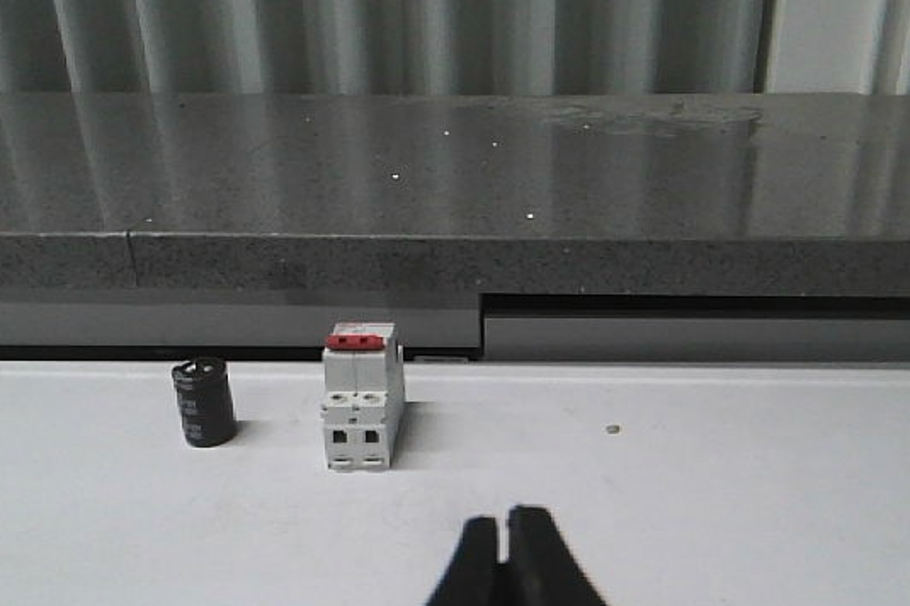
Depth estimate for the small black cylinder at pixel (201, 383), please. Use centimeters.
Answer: 48 cm
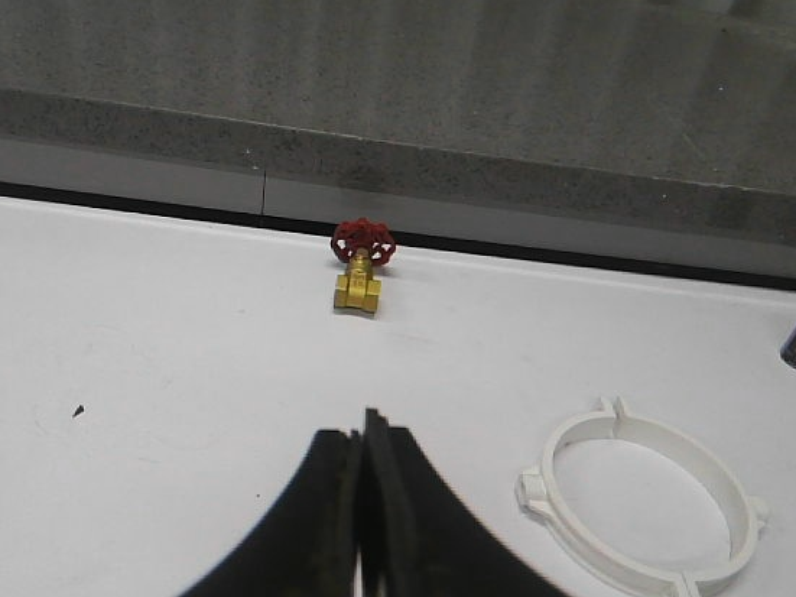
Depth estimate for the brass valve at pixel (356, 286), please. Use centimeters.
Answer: 53 cm
